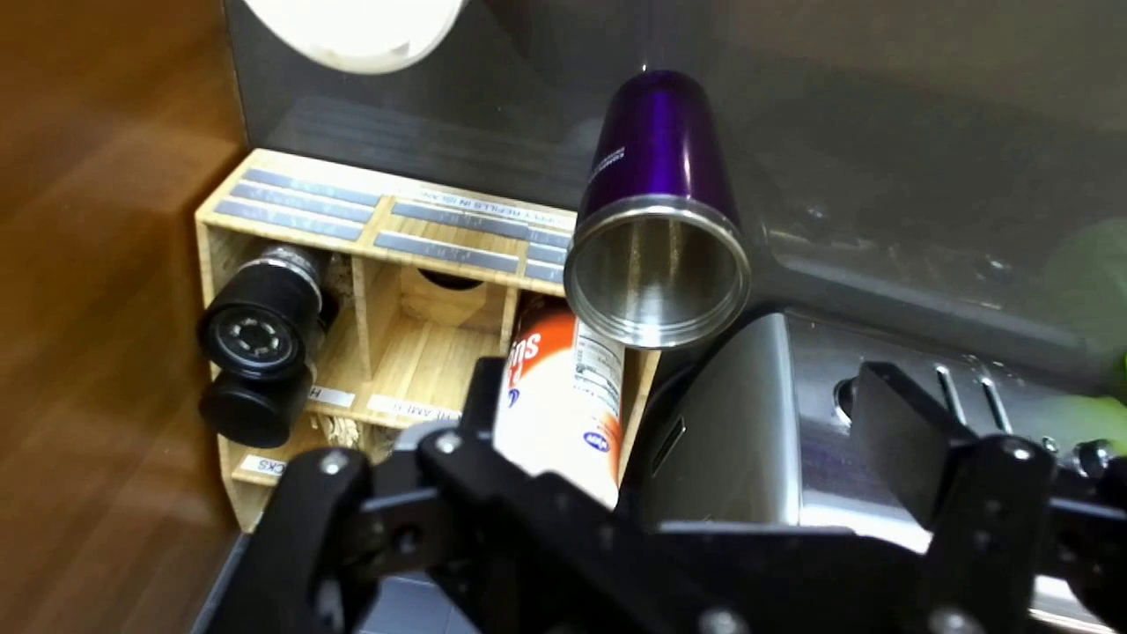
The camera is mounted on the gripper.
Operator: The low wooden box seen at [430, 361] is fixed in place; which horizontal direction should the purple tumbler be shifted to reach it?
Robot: Left
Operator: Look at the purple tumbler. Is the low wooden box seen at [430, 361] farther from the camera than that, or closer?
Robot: Farther
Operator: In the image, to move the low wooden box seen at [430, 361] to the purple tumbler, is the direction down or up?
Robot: Up
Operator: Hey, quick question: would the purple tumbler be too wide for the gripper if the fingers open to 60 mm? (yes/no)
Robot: Yes
